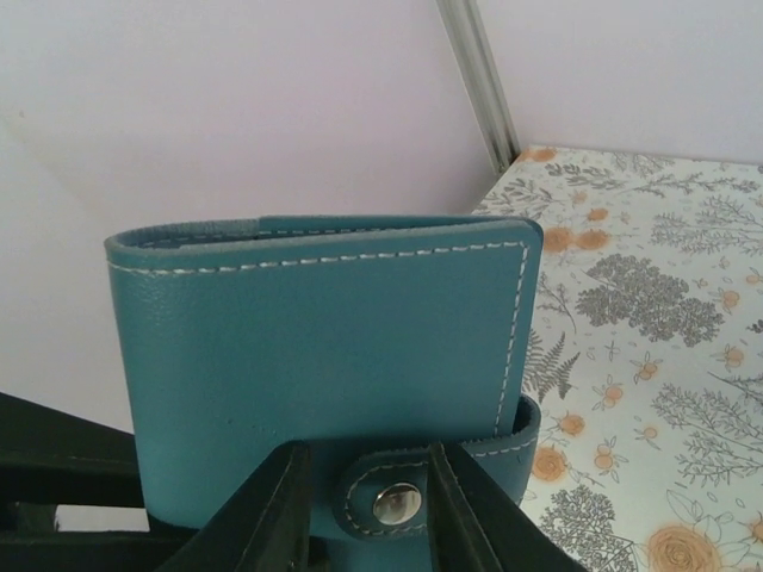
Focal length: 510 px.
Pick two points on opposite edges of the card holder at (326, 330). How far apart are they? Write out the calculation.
True size ≈ 7.0 cm
Edge pixels: (129, 394), (519, 394)
Size in the image = 519 − 129 = 390 px
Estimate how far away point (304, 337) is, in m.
0.082
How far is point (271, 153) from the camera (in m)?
0.490
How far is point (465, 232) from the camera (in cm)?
8.3
